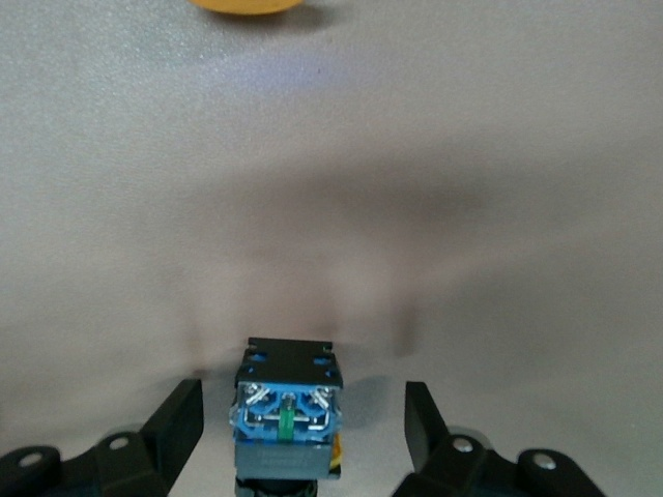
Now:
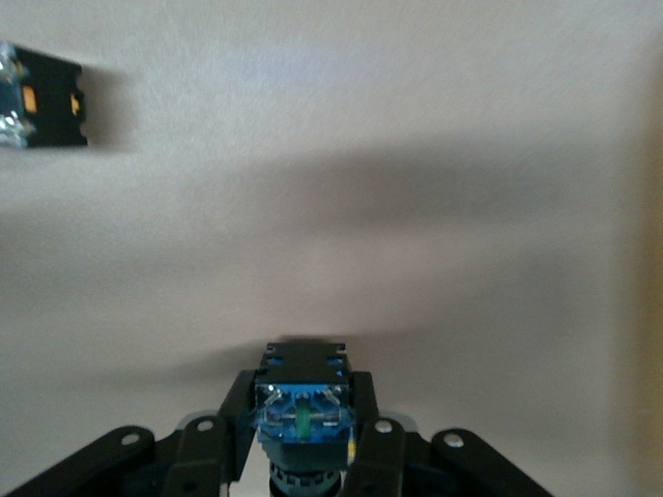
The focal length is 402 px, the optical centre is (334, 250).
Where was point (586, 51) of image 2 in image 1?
out of view
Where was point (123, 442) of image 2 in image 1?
on the gripper
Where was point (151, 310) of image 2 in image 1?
out of view
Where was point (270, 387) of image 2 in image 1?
moved
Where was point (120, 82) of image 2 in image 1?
out of view
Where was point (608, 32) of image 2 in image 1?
out of view
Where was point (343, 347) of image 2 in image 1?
moved
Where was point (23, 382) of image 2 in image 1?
out of view
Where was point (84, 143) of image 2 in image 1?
out of view
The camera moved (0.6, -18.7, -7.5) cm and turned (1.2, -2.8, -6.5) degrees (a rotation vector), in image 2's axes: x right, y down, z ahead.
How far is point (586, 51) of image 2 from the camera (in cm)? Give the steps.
In image 1: out of view, so can't triangulate
Depth ~ 14.3 cm
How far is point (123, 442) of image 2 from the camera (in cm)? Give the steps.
In image 1: it moves with the camera, so can't triangulate
Depth ~ 10.6 cm
